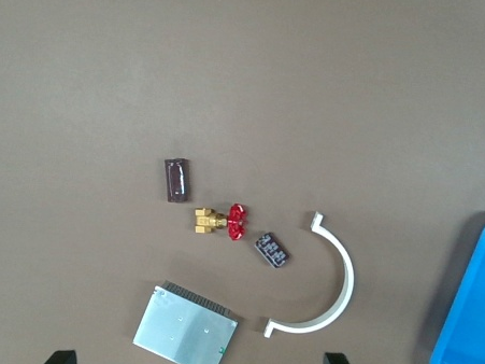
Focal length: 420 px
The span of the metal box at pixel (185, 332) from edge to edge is 13.1 centimeters.
